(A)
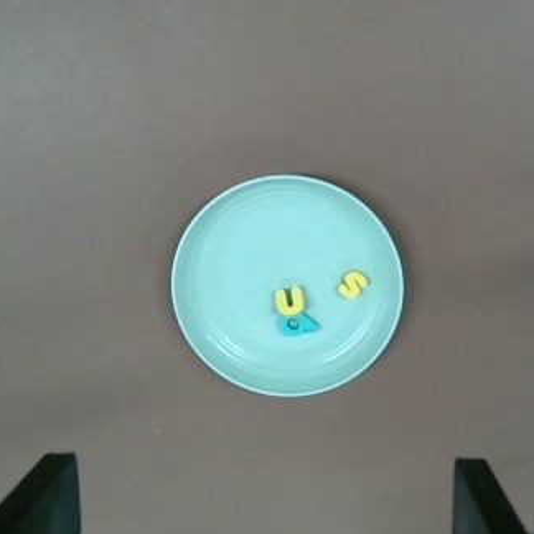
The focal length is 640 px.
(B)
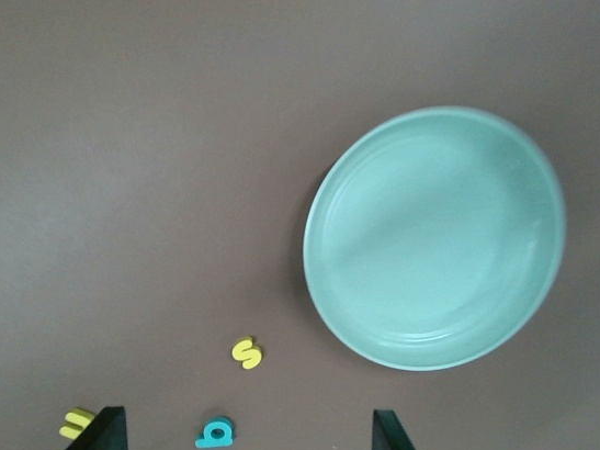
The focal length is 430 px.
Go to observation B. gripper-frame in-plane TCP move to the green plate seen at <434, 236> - right 13 cm; up 6 cm
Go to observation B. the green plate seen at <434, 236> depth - 33 cm
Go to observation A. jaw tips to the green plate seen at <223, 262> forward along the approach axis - 40 cm
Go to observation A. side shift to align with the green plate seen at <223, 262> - left 6 cm
